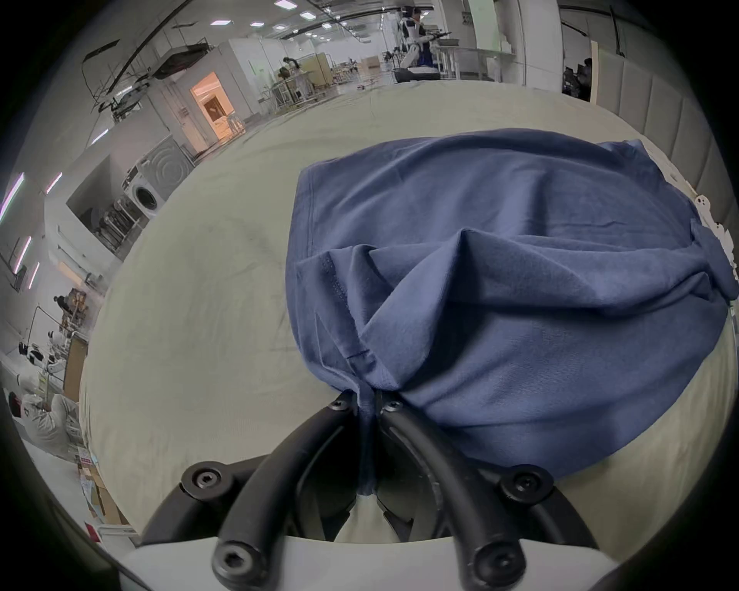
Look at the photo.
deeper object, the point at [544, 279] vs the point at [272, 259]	point at [272, 259]
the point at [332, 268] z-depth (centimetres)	11.4
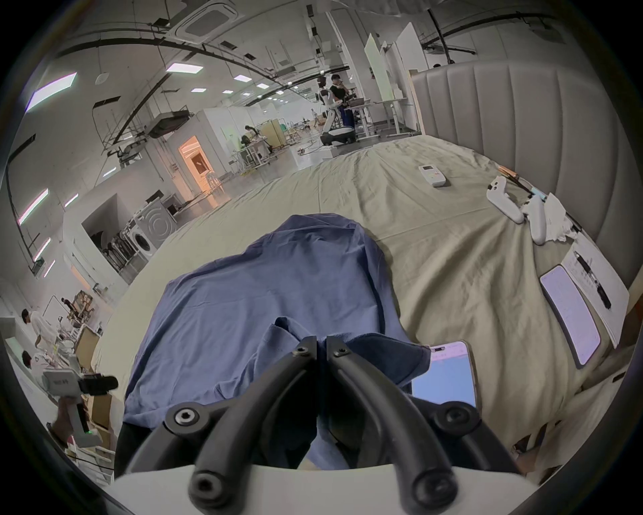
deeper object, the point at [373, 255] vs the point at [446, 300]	point at [373, 255]
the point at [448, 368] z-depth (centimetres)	15.1
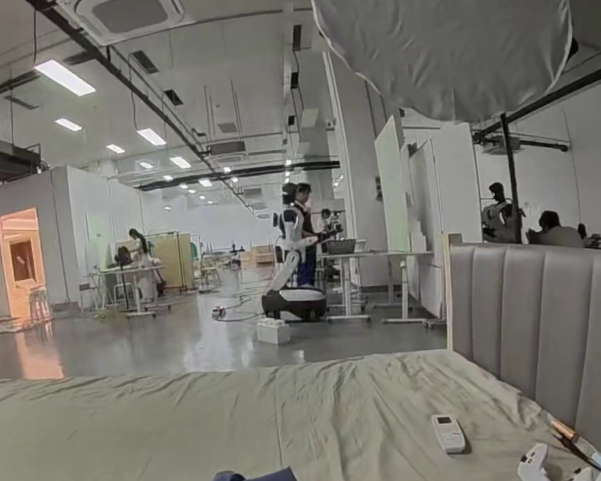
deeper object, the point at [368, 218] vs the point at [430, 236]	point at [368, 218]
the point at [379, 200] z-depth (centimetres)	623.9
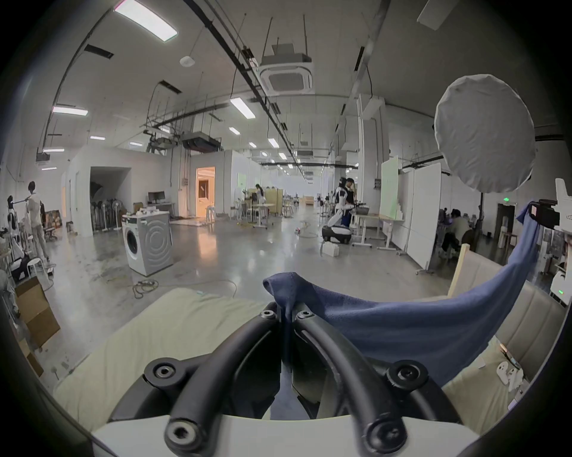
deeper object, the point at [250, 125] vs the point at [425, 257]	point at [250, 125]
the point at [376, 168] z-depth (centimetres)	506.3
